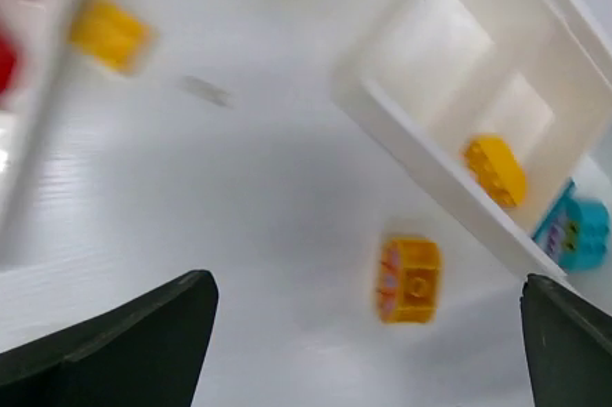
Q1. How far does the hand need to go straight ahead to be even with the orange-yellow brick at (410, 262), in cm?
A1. 14.4 cm.

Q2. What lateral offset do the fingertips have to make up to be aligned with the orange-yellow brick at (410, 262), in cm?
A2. Right: 2.6 cm.

